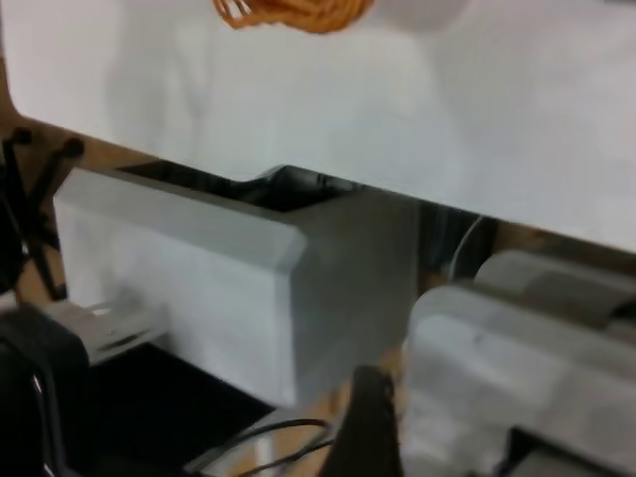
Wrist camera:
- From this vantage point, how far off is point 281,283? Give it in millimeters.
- 597 millimeters
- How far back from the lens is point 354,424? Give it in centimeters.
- 10.0 centimeters
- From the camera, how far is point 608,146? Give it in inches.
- 12.7 inches
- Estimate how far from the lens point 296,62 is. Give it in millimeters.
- 440 millimeters
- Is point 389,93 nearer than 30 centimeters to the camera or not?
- no
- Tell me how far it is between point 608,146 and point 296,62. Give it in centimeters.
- 22.0 centimeters
